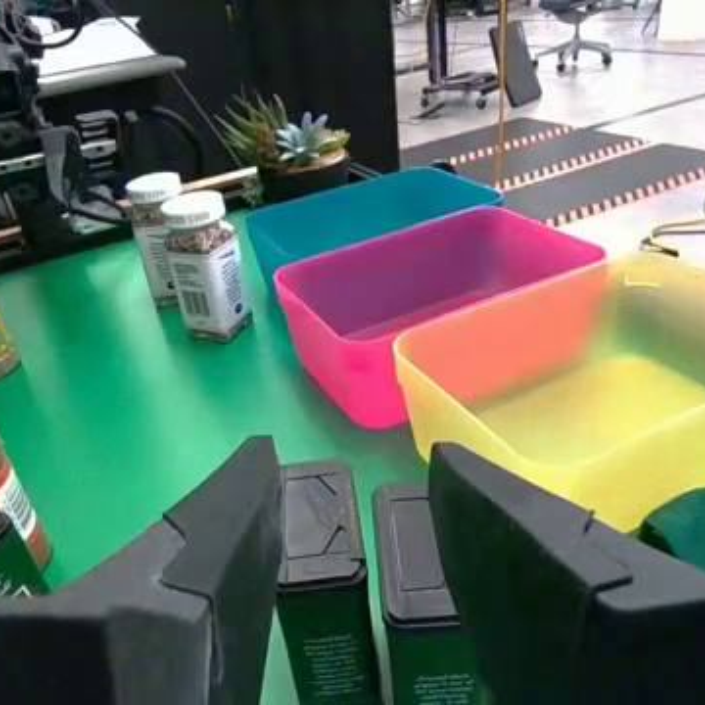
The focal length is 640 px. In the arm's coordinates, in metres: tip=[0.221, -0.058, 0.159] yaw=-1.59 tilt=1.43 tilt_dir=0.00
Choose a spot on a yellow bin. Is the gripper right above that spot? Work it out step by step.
Yellow bin: pixel (629, 380)
Spot straight below the gripper: below the image
Offset right in the image: about 0.171 m
Offset up in the image: about 0.241 m
Image right, in the arm's axes = (cos(yaw), sin(yaw)) = (cos(-1.59), sin(-1.59)) = (-0.019, -1.000)
Image up, in the arm's axes = (-sin(yaw), cos(yaw)) = (1.000, -0.019)
Move = offset right * image right + offset up * image up = 0.171 * (-0.019, -1.000) + 0.241 * (1.000, -0.019) = (0.238, -0.176) m
Target = tip + move = (0.221, -0.058) + (0.238, -0.176) = (0.459, -0.234) m
Length of the move = sqrt(0.238^2 + (-0.176)^2) = 0.296 m
Lined up (within 0.02 m)? 0.296 >= 0.02, so no
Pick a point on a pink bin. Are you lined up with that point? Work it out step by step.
Pink bin: pixel (369, 290)
Spot straight below the gripper: below the image
Offset right in the image: about 0.027 m
Offset up in the image: about 0.350 m
Image right, in the arm's axes = (cos(yaw), sin(yaw)) = (cos(-1.59), sin(-1.59)) = (-0.019, -1.000)
Image up, in the arm's axes = (-sin(yaw), cos(yaw)) = (1.000, -0.019)
Move = offset right * image right + offset up * image up = 0.027 * (-0.019, -1.000) + 0.350 * (1.000, -0.019) = (0.349, -0.034) m
Target = tip + move = (0.221, -0.058) + (0.349, -0.034) = (0.570, -0.092) m
Length of the move = sqrt(0.349^2 + (-0.034)^2) = 0.351 m
Lined up (within 0.02 m)? 0.351 >= 0.02, so no
